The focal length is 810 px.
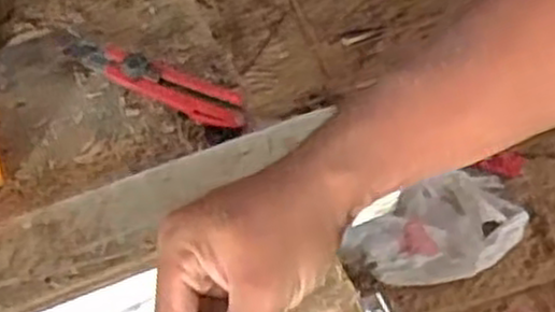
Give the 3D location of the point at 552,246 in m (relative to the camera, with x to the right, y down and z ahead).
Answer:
(0.473, 0.155, 1.496)

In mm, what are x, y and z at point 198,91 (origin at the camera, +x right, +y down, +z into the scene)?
(-62, -50, 635)

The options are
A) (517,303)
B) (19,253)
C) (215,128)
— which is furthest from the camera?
(517,303)

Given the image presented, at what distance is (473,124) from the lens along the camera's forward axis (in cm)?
43.9

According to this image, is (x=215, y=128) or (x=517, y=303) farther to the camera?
(x=517, y=303)

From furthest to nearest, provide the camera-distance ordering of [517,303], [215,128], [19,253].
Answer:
[517,303] → [215,128] → [19,253]

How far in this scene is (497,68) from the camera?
0.43 m

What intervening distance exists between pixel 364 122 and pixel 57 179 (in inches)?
10.79

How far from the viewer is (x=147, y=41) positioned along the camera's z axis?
2.236ft

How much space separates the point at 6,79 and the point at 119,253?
203 millimetres

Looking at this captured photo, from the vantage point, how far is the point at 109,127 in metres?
0.62

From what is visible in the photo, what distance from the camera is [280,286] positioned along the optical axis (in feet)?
1.37

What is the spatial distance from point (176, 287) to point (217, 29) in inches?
55.62

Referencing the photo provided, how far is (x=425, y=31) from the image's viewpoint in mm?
1777

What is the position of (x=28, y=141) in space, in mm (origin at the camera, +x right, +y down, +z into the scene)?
(-194, -11, 619)

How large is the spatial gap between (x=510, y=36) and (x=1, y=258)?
1.159 ft

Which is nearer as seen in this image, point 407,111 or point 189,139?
point 407,111

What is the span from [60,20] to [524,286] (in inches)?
44.44

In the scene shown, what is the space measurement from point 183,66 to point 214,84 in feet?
0.10

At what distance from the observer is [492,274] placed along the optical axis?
1.46m

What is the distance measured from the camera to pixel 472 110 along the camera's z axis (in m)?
0.43

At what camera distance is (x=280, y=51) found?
1755 millimetres

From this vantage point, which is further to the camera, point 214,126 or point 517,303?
point 517,303
